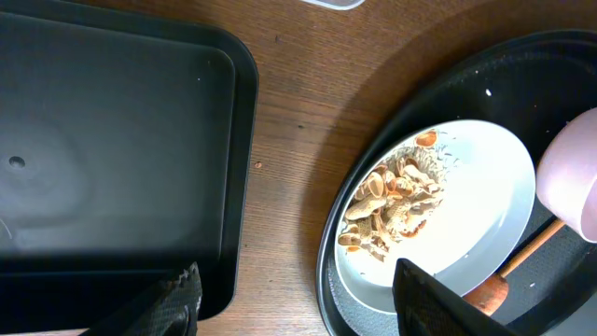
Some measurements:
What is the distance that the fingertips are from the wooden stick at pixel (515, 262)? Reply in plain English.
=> 12.9 inches away.
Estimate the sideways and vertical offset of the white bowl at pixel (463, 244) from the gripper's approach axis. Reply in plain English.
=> To line the gripper up with the white bowl at pixel (463, 244) in its own frame, it should move 6.3 inches to the right and 4.8 inches down.
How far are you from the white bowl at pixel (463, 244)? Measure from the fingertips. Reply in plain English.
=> Roughly 10.1 inches.
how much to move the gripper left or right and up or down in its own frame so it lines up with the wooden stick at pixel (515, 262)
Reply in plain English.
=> It's 9.0 inches to the right and 6.2 inches down.
